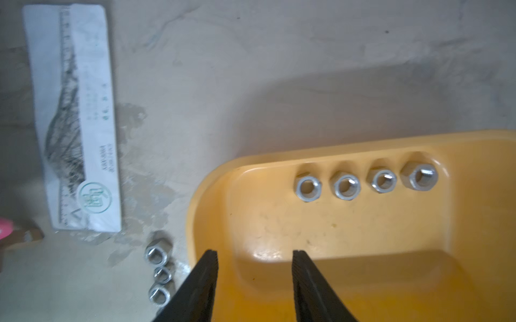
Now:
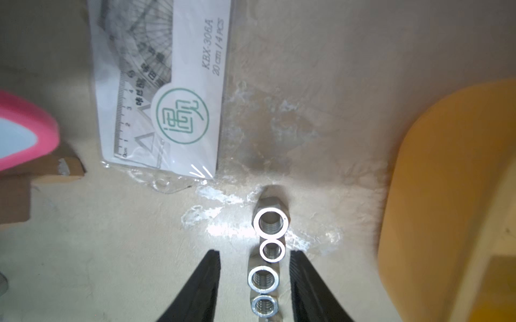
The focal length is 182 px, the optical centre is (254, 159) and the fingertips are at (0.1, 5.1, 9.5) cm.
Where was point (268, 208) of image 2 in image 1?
[153, 247]
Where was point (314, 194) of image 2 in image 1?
[185, 233]
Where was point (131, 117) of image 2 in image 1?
[68, 200]
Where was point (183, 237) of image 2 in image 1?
[109, 273]
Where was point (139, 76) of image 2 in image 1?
[70, 177]
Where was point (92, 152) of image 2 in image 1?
[46, 224]
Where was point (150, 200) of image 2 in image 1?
[86, 250]
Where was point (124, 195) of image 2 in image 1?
[69, 249]
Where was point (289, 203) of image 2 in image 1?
[172, 241]
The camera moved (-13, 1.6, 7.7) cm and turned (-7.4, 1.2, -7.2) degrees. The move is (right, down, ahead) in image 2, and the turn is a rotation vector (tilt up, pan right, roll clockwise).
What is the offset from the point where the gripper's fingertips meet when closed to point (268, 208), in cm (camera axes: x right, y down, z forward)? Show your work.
In image 1: (153, 247)
Lens distortion: small
With the camera's turn undone = (153, 247) rotated by (7.4, -1.2, 7.2) degrees = (144, 208)
Shift in x = 144 − 268 = -124 px
Pixels from centre = 144 − 254 = -110 px
Depth = (focal length × move right − pixels from centre × move ahead) / shift = (182 × (-13) − (-110) × 7.7) / (-124) = (-2366 − (-847)) / (-124) = -1519 / (-124) = 12.2 cm
Right of the camera ≈ 0.9 cm
Down from the camera ≈ 3.1 cm
From the fingertips = (right, down, depth) − fingertips = (0.9, 3.1, 12.2) − (0.1, 5.1, 9.5) = (0.8, -2.0, 2.7) cm
Between the fingers? no
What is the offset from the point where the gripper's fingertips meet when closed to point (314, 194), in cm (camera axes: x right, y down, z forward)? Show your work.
In image 1: (185, 233)
Lens distortion: small
With the camera's turn undone = (185, 233) rotated by (7.4, -1.2, 7.2) degrees = (176, 198)
Shift in x = 176 − 314 = -138 px
Pixels from centre = 176 − 254 = -78 px
Depth = (focal length × move right − pixels from centre × move ahead) / shift = (182 × (-13) − (-78) × 7.7) / (-138) = (-2366 − (-600.6)) / (-138) = -1765.4 / (-138) = 12.8 cm
Right of the camera ≈ 4.2 cm
Down from the camera ≈ 2.3 cm
From the fingertips = (right, down, depth) − fingertips = (4.2, 2.3, 12.8) − (0.1, 5.1, 9.5) = (4.1, -2.8, 3.3) cm
Between the fingers? no
